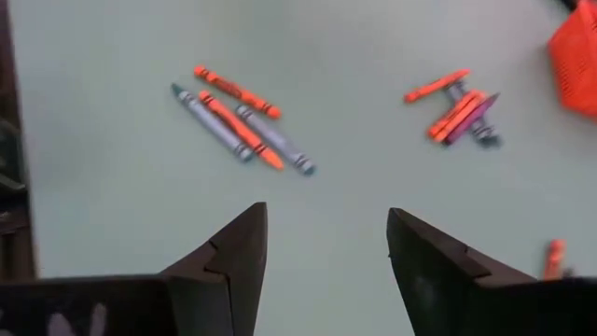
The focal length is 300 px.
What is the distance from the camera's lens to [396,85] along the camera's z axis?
1.046 ft

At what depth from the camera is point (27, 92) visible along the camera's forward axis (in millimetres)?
215

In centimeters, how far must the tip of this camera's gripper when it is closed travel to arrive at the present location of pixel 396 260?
2.6

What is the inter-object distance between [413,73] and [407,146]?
9.8 cm

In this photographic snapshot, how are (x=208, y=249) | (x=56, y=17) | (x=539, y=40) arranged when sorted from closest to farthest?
1. (x=208, y=249)
2. (x=56, y=17)
3. (x=539, y=40)

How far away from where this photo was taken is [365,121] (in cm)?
28.7

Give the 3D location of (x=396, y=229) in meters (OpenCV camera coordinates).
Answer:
(0.030, 0.019, 0.097)

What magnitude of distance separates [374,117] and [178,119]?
0.177 meters

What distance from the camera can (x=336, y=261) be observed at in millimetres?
225

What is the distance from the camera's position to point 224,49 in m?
0.279

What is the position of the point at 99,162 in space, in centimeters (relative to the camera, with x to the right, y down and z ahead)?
(-14.3, -0.4, 20.9)

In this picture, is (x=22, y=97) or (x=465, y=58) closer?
(x=22, y=97)

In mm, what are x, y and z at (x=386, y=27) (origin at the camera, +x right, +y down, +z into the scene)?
(98, -167, 354)

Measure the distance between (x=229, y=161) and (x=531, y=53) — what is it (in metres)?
0.442

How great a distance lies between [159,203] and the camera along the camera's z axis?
0.685 ft

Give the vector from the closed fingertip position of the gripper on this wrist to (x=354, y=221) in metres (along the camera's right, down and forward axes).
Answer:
(0.031, 0.024, 0.133)

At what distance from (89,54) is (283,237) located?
214mm

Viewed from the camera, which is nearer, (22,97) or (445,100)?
(22,97)

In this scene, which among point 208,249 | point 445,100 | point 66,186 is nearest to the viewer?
point 208,249

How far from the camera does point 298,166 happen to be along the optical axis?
0.245 metres

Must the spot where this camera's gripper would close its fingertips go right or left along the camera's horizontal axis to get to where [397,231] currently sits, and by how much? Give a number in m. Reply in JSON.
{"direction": "right", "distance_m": 0.020}

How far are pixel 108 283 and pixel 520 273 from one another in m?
0.080

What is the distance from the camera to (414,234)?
8.6 cm

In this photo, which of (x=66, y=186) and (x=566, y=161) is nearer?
(x=66, y=186)

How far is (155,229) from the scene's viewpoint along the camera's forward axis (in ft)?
0.660

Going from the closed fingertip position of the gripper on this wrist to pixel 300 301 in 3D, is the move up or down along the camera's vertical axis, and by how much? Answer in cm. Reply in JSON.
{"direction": "down", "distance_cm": 7.3}

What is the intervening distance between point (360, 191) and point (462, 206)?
102 millimetres
